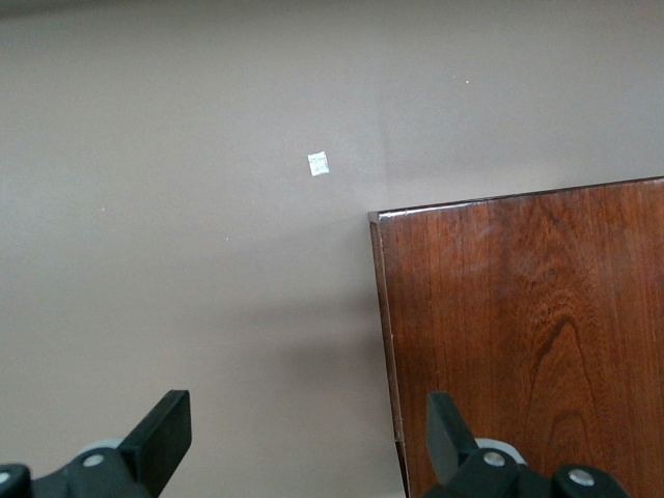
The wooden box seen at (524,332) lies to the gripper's right.
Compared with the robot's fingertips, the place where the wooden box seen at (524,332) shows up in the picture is higher.
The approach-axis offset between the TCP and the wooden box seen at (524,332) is 19cm.
